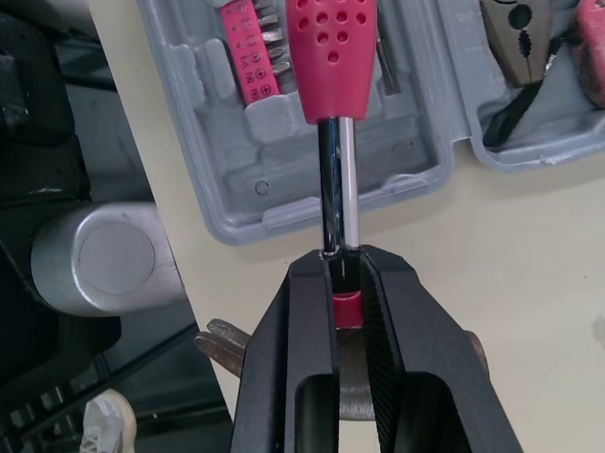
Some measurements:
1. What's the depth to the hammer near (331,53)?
About 87 mm.
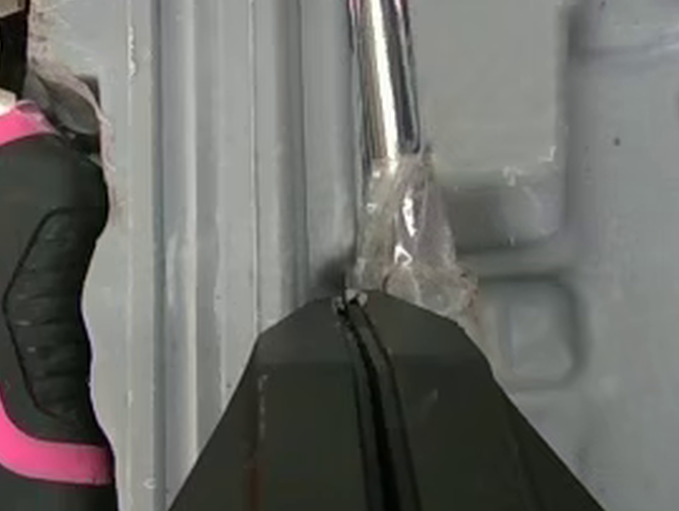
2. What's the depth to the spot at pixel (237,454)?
About 74 mm.
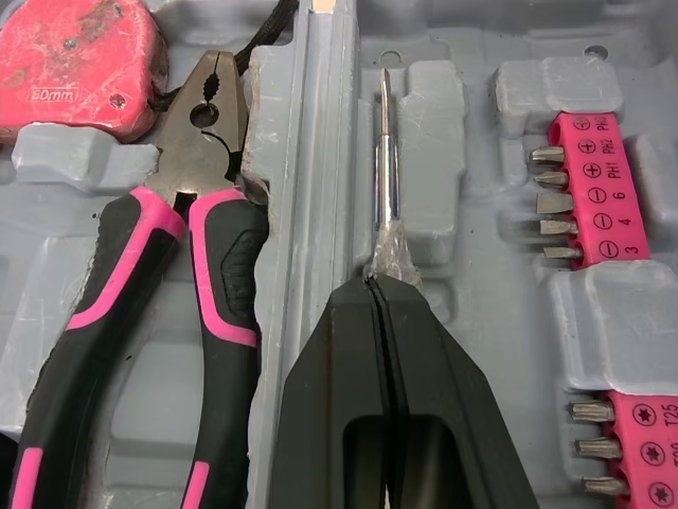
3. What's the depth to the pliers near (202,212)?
About 114 mm.
